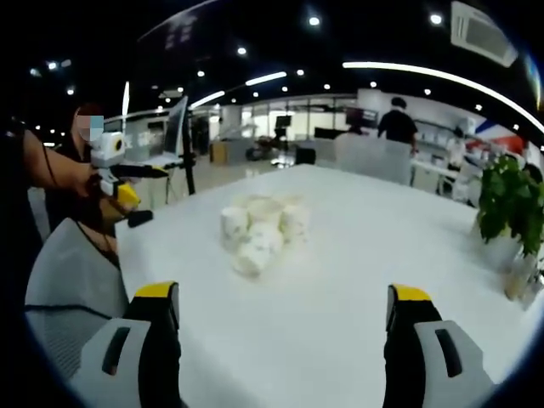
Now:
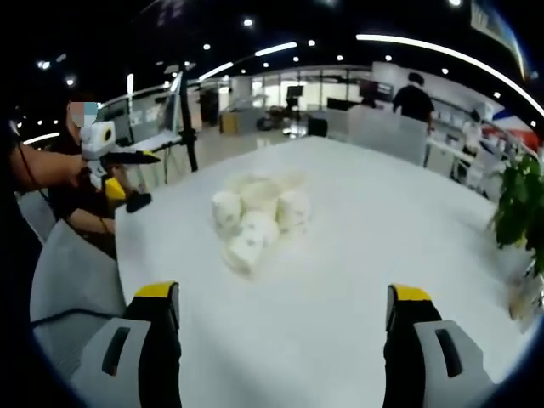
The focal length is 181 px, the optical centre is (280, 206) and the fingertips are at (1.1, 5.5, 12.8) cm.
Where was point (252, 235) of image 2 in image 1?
[261, 242]
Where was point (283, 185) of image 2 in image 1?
[284, 202]
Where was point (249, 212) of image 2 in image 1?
[255, 223]
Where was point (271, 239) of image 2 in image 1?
[276, 247]
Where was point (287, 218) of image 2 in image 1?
[290, 228]
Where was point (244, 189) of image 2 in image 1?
[250, 204]
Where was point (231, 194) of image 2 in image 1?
[238, 208]
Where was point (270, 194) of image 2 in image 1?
[274, 208]
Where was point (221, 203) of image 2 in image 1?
[230, 215]
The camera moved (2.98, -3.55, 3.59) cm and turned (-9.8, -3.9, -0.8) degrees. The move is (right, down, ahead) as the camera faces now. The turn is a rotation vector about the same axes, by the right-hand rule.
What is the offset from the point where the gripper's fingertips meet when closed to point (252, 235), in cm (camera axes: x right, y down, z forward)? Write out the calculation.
In image 1: (261, 242)
Lens distortion: small
Without the rotation = (261, 242) rotated by (9.8, 3.9, 0.8) degrees = (273, 210)
Shift in y = 210 − 235 = -25 px
Pixels from centre = 210 − 206 = 4 px
Depth = (focal length × move down − pixels from centre × move ahead) / shift = (181 × (-3.55) − 4 × 3.59) / (-25) = (-642.55 − 14.36) / (-25) = -656.91 / (-25) = 26.3 cm
Right of the camera = (x − centre x) × depth / focal length = (252 − 280) × 26.3 / 181 = -4.1 cm
Down from the camera = (y − centre y) × depth / focal length = (235 − 206) × 26.3 / 181 = 4.2 cm
From the fingertips = (right, down, depth) − fingertips = (-4.1, 4.2, 26.3) − (1.1, 5.5, 12.8) = (-5.2, -1.3, 13.5) cm
Between the fingers? no
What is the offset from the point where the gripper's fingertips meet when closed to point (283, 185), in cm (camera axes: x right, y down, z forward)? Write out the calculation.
In image 1: (284, 202)
Lens distortion: small
Without the rotation = (284, 202) rotated by (9.8, 3.9, 0.8) degrees = (297, 171)
Shift in x = 297 − 283 = 14 px
Pixels from centre = 297 − 280 = 17 px
Depth = (focal length × move right − pixels from centre × move ahead) / shift = (181 × 2.98 − 17 × 3.59) / 14 = (539.38 − 61.03) / 14 = 478.35 / 14 = 34.2 cm
Right of the camera = (x − centre x) × depth / focal length = (283 − 280) × 34.2 / 181 = 0.6 cm
Down from the camera = (y − centre y) × depth / focal length = (185 − 206) × 34.2 / 181 = -4.0 cm
From the fingertips = (right, down, depth) − fingertips = (0.6, -4.0, 34.2) − (1.1, 5.5, 12.8) = (-0.5, -9.5, 21.4) cm
Between the fingers? no
